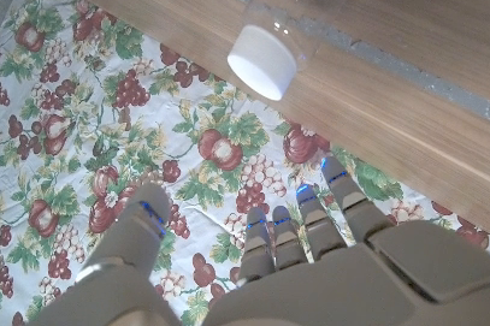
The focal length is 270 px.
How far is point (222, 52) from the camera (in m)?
0.40
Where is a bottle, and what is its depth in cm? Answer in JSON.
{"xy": [287, 48], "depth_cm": 14.3}
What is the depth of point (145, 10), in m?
0.44
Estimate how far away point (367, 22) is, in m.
0.18
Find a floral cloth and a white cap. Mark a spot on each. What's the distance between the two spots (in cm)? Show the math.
Floral cloth: pixel (92, 117), depth ≈ 58.5 cm
White cap: pixel (260, 59), depth ≈ 14.2 cm
Offset in the image plane ≈ 41.3 cm
Depth offset = 58.5 − 14.2 = 44.3 cm
Distance = √(offset in the image plane² + depth offset²) = √(41.3² + 44.3²) = 60.6 cm
